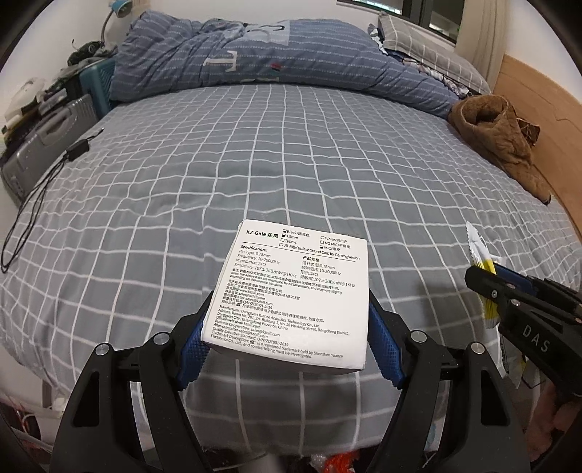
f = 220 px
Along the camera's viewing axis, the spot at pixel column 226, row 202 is 26.8 centimetres out.
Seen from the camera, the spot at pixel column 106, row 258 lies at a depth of 19.5 centimetres.
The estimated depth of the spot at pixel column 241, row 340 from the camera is 8.2 centimetres.
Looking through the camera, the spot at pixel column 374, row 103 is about 65.6 centimetres away.
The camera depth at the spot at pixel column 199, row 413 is 13.0 centimetres.
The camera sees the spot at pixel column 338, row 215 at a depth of 27.1 centimetres.
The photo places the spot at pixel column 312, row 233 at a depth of 11.8 centimetres.
